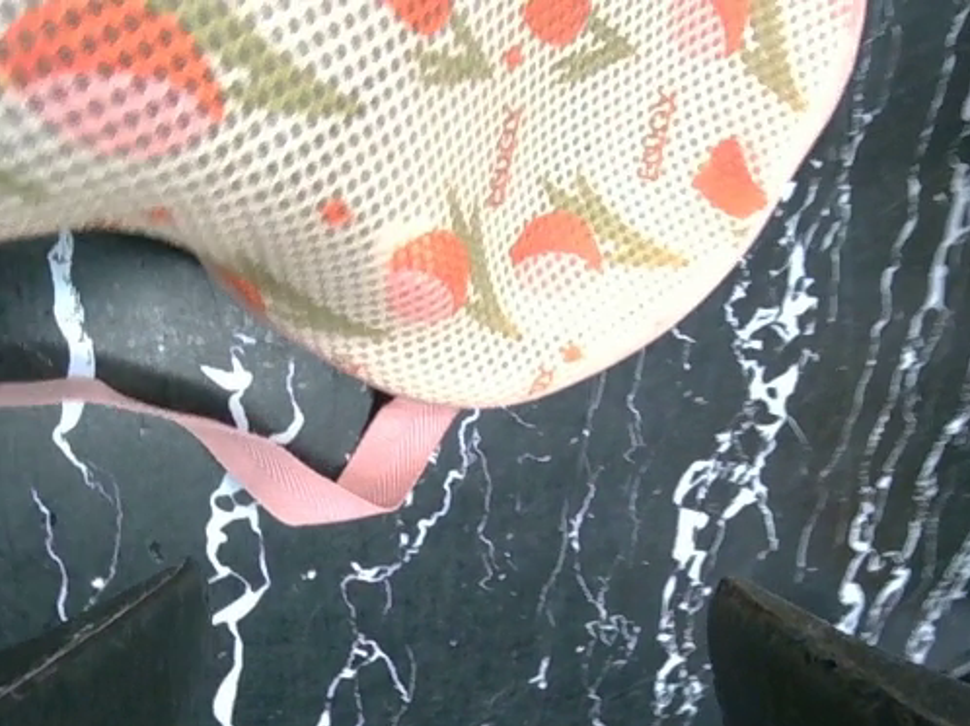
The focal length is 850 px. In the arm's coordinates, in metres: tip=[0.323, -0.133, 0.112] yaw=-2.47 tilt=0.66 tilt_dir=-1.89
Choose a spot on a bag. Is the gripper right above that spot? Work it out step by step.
Bag: at (470, 180)
Spot straight below the gripper: (258, 388)
Gap right in the picture ~ 0.038 m
Gap up in the picture ~ 0.056 m
Picture right, in the arm's axes = (cos(yaw), sin(yaw)) = (cos(-2.47), sin(-2.47)) = (-0.783, -0.622)
Picture up, in the arm's axes = (-sin(yaw), cos(yaw)) = (0.622, -0.783)
Move = gap right * picture right + gap up * picture up = 0.038 * (-0.783, -0.622) + 0.056 * (0.622, -0.783) = (0.005, -0.067) m
Target = tip + move = (0.323, -0.133) + (0.005, -0.067) = (0.328, -0.200) m
Distance to move = sqrt(0.005**2 + (-0.067)**2) = 0.067 m
Lined up (within 0.02 m)? 0.067 >= 0.02, so no
